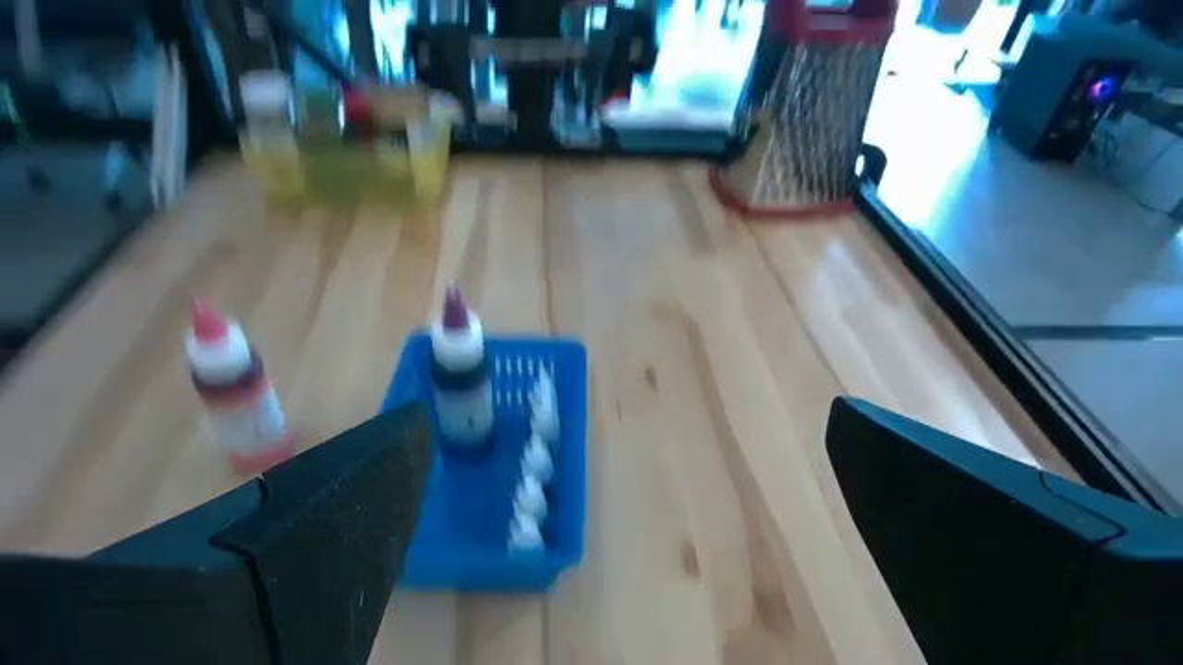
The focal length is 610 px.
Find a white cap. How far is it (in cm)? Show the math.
Location: (265, 84)
Endpoints: (241, 90), (291, 90)
Size in pixels = 291 - 241 = 50 px
Actual size ≈ 4.4 cm
Distance = focal length × actual size / size in pixels = 610 × 4.4 / 50 = 53.7 cm
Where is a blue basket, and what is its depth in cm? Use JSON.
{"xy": [457, 555], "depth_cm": 27.2}
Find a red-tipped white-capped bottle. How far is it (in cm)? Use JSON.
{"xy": [231, 385], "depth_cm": 31.7}
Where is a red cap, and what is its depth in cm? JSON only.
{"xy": [211, 326], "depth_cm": 30.5}
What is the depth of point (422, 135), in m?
0.571
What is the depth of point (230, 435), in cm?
33.7
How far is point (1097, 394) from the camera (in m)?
1.700
